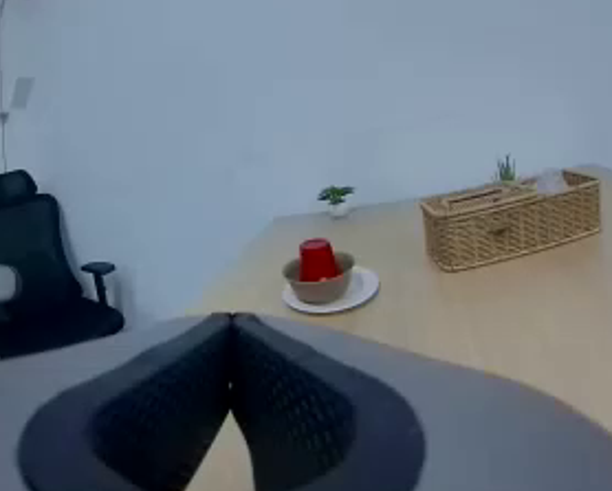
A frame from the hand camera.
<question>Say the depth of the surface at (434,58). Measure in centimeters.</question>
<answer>89 centimeters</answer>
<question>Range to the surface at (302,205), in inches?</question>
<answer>44 inches</answer>
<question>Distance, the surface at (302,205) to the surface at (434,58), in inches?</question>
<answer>25 inches</answer>
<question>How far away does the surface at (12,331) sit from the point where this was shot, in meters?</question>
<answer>1.14 meters</answer>
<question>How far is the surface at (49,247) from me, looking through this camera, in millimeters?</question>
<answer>1338 millimeters</answer>
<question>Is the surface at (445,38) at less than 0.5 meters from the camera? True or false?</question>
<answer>false</answer>
